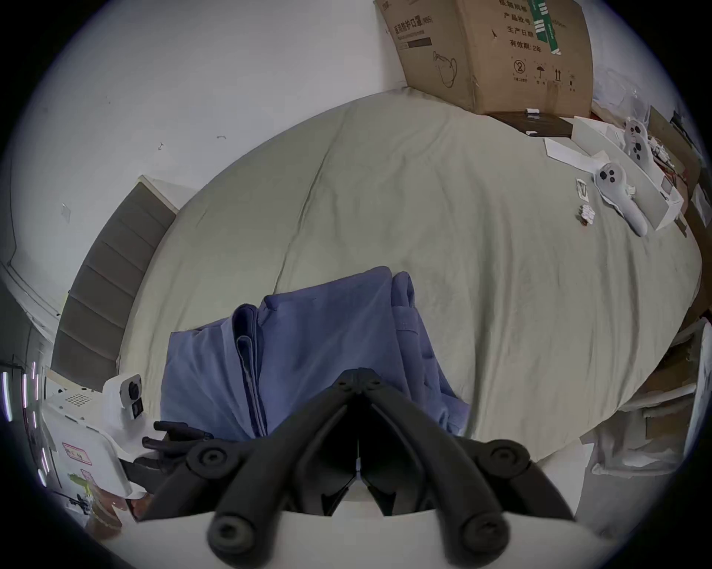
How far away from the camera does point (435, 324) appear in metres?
0.17

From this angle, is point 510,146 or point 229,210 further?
point 229,210

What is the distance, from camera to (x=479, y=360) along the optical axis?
0.473 feet

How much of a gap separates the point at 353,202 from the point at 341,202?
0.02 m

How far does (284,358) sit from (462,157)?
1.233 feet

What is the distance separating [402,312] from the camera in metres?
0.17

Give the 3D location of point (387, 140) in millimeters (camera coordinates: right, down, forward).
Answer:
(66, -302, 371)

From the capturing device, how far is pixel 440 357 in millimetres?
158

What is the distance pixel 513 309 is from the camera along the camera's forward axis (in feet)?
0.50

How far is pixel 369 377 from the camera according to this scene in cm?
9.4

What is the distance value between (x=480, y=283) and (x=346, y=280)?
13.3cm

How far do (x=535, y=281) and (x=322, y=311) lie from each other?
21.3cm

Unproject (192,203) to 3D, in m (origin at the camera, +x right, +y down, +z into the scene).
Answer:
(-0.852, -0.425, 0.830)

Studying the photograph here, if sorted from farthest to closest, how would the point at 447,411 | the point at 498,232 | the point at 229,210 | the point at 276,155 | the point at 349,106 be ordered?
1. the point at 349,106
2. the point at 276,155
3. the point at 229,210
4. the point at 498,232
5. the point at 447,411

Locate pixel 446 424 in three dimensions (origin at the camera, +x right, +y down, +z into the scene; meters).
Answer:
(0.069, 0.107, 0.128)

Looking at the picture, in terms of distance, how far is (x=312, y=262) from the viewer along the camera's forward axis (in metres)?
0.26

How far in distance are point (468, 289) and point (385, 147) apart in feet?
1.09

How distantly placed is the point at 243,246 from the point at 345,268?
0.23 m

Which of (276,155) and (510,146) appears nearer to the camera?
(510,146)

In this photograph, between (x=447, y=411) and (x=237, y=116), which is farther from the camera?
(x=237, y=116)

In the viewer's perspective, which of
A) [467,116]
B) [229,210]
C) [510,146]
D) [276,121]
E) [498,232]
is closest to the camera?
[498,232]

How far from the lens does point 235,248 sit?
1.170 feet

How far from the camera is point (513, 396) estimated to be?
0.12 m
